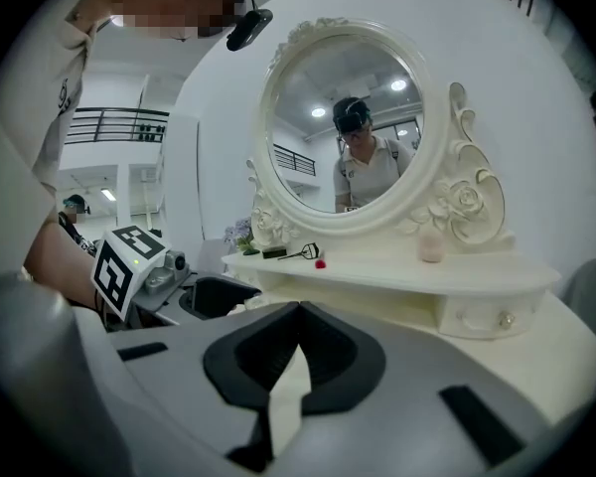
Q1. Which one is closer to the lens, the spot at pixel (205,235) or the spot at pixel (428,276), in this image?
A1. spot at pixel (428,276)

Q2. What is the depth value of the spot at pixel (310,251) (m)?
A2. 0.344

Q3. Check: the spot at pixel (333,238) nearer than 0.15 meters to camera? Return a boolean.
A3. False

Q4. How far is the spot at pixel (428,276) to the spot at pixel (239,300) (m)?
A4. 0.261

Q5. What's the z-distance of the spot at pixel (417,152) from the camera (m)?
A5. 0.210

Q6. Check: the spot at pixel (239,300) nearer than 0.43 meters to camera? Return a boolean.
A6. True

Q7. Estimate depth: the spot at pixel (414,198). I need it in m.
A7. 0.223

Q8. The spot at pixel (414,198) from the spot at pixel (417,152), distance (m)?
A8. 0.089

